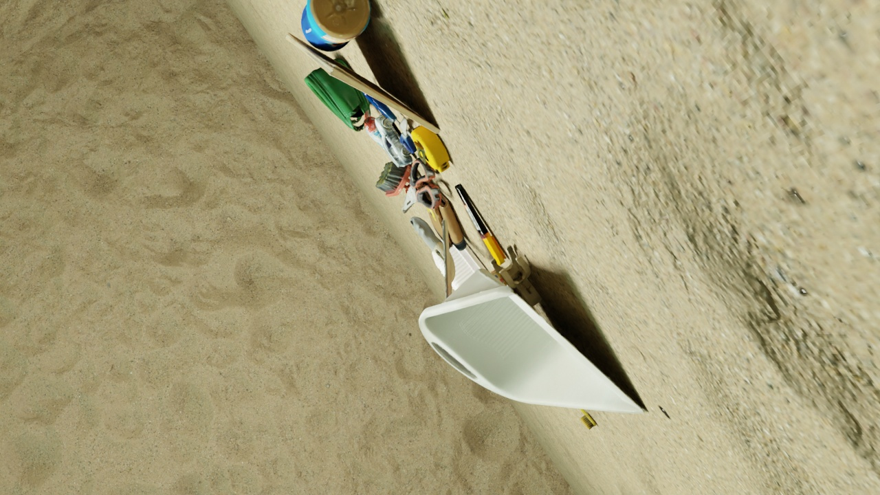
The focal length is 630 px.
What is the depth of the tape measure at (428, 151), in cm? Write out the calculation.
Edges: (417, 126), (445, 170)
Real size across the line of sight ≈ 6.5 cm
Size in pixels = √((445 - 417)² + (170 - 126)²) = 52 px
Depth = focal length · real size / size in pixels = 630 · 6.5 / 52 = 78.8 cm
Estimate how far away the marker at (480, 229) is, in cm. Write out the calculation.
Edges: (458, 183), (503, 263)
Real size across the line of sight ≈ 12.1 cm
Size in pixels = √((503 - 458)² + (263 - 183)²) = 92 px
Depth = focal length · real size / size in pixels = 630 · 12.1 / 92 = 82.9 cm
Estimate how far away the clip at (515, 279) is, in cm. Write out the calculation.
Edges: (495, 264), (540, 302)
Real size across the line of sight ≈ 7.5 cm
Size in pixels = √((540 - 495)² + (302 - 264)²) = 59 px
Depth = focal length · real size / size in pixels = 630 · 7.5 / 59 = 80.1 cm
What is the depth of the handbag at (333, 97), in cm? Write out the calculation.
Edges: (311, 72), (361, 129)
Real size across the line of sight ≈ 13.0 cm
Size in pixels = √((361 - 311)² + (129 - 72)²) = 76 px
Depth = focal length · real size / size in pixels = 630 · 13.0 / 76 = 107.8 cm
